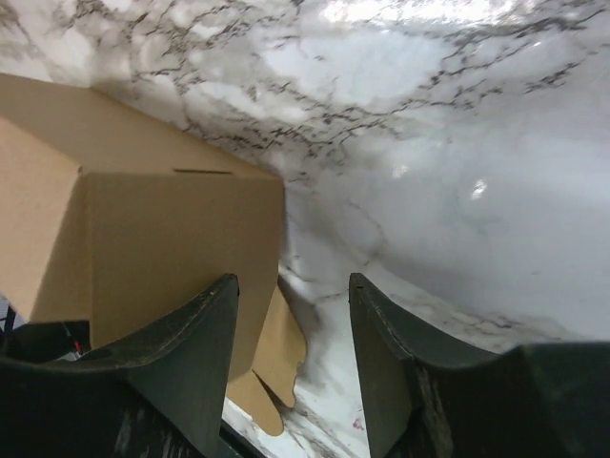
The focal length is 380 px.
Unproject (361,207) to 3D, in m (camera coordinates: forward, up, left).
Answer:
(0.155, 0.010, -0.022)

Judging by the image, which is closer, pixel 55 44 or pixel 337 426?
pixel 337 426

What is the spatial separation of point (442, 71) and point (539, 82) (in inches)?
1.10

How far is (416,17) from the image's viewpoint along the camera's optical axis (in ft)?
0.38

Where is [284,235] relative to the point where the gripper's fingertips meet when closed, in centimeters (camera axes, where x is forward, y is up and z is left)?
(4.0, 1.8, 0.6)

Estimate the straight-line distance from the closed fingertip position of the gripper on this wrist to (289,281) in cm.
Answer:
5.2

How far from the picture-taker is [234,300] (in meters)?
0.14

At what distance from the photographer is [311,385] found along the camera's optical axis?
8.78 inches

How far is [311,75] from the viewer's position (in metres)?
0.15

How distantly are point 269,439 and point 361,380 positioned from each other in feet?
0.67

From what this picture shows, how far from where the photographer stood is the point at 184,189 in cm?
12.8

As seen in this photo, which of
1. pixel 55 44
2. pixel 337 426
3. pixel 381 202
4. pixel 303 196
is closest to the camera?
pixel 381 202

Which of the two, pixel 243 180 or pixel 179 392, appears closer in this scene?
pixel 179 392

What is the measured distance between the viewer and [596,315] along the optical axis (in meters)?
0.12

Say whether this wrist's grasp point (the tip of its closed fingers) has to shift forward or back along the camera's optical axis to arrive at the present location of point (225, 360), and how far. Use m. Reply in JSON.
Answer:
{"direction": "back", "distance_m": 0.026}

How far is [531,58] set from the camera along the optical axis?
4.04 inches

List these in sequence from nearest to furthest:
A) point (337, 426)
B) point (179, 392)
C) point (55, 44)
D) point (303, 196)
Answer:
1. point (179, 392)
2. point (303, 196)
3. point (337, 426)
4. point (55, 44)

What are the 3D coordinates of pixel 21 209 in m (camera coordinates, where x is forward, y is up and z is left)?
(0.111, 0.006, 0.086)

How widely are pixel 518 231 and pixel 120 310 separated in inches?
5.20

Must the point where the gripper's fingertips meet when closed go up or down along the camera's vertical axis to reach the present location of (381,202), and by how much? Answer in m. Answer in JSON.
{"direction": "up", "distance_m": 0.031}

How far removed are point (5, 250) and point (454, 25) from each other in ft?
0.50

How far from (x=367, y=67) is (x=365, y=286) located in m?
0.08

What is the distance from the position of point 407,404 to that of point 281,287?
14.8 centimetres

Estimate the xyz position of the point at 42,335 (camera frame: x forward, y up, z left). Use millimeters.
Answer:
(476, -134, 341)

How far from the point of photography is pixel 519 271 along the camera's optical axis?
4.92 inches

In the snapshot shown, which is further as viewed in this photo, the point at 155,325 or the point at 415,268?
the point at 415,268

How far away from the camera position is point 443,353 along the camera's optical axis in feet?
0.23
